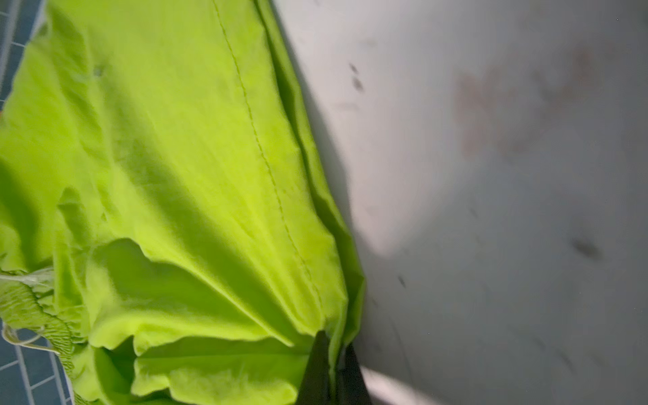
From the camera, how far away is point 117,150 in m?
0.139

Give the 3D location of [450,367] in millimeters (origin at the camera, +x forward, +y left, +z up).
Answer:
(77, -41, -50)

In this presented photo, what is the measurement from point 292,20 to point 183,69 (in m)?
0.059

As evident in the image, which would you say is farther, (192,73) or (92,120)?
(92,120)

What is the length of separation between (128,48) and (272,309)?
0.151 meters

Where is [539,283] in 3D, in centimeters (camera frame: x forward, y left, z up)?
(6.0, -5.5, -1.8)

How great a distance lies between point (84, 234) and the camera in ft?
0.640

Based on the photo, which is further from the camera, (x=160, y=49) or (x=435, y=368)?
(x=160, y=49)

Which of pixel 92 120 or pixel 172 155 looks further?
pixel 92 120

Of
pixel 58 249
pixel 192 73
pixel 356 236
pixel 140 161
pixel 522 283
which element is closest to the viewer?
pixel 522 283

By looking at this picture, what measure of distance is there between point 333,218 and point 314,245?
1.2 centimetres

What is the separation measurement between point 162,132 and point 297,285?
105mm

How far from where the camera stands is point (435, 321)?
0.077 m

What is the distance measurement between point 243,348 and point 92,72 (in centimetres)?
18.3

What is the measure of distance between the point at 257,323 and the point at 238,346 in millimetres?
20

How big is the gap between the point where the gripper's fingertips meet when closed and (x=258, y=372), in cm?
4.2

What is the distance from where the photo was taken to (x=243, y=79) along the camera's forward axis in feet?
0.292

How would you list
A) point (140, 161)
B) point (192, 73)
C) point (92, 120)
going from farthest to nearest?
point (92, 120) → point (140, 161) → point (192, 73)

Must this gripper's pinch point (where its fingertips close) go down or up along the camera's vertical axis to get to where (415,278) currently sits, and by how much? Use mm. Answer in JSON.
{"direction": "up", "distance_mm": 28}

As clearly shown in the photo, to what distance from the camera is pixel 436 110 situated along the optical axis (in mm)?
65

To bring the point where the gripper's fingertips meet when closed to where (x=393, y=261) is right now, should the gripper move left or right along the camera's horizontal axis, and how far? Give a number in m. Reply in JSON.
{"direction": "right", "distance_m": 0.023}

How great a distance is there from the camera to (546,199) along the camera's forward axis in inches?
2.20

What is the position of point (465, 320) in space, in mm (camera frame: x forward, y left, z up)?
(72, -43, -32)

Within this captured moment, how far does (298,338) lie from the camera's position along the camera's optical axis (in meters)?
0.103

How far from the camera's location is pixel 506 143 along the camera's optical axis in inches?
2.29

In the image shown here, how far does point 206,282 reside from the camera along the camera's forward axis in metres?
0.120

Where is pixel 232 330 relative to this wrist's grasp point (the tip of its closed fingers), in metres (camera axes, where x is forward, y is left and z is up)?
(0.023, 0.049, -0.008)
